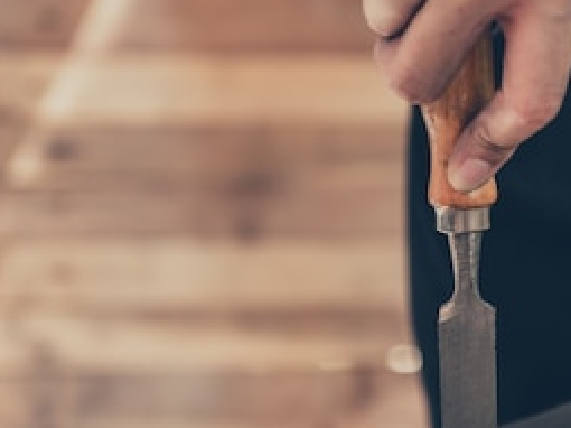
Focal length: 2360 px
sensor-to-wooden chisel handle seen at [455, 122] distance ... 944 mm
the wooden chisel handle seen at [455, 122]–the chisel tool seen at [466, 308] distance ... 75 mm
